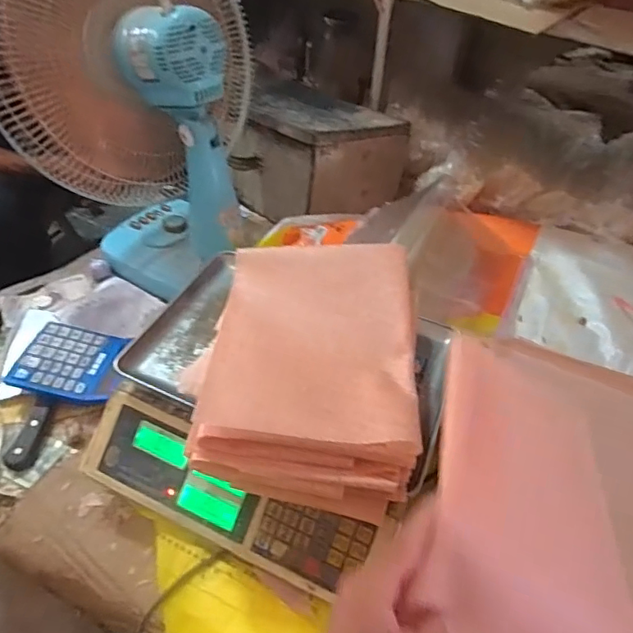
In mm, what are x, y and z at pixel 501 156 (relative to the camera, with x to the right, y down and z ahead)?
(353, -306, 968)

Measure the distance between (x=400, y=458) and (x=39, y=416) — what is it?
1.625 ft

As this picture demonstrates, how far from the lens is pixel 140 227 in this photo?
0.92 metres

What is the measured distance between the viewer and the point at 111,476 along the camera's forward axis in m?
0.55

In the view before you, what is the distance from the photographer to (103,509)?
586 mm

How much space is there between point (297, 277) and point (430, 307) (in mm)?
279

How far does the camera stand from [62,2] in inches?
25.69

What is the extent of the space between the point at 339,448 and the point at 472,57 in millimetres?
1254

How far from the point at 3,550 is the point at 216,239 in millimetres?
500

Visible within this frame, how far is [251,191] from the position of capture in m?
1.06

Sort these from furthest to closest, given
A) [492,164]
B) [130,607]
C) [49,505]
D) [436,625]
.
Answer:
[492,164]
[49,505]
[130,607]
[436,625]

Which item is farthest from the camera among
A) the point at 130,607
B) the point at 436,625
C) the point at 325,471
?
the point at 130,607

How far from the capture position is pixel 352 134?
3.047 ft

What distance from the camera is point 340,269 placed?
557 mm

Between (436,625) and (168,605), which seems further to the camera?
(168,605)

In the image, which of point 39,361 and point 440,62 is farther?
point 440,62

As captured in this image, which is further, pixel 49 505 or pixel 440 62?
pixel 440 62

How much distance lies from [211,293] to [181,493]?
241mm

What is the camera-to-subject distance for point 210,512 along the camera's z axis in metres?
0.51

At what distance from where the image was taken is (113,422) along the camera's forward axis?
0.55m

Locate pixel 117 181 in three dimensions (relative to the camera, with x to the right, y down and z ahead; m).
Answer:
(-0.317, -0.215, 0.808)

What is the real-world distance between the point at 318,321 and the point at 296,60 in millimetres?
1391

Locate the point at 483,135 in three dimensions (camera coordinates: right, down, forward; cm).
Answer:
(32.6, -35.3, 98.9)
